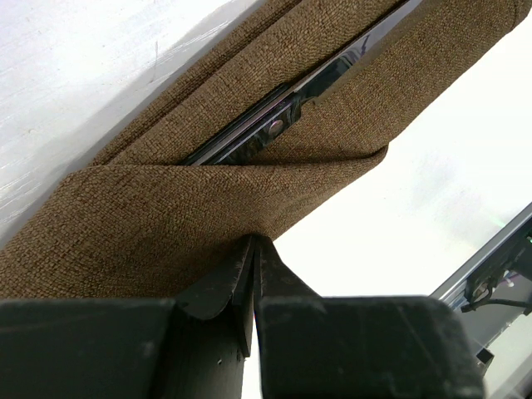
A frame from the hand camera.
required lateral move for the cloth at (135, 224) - left
